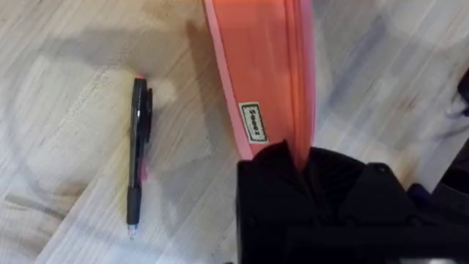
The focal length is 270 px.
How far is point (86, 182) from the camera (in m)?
0.23
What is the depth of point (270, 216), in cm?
10.9
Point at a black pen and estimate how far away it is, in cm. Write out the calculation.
Location: (142, 94)
Edge pixels: (135, 233), (143, 77)
Size in pixels = √((143 - 135)² + (233 - 77)²) = 156 px
Actual size ≈ 14.0 cm
Depth = focal length · actual size / size in pixels = 270 · 14.0 / 156 = 24.2 cm
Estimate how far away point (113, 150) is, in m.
0.23
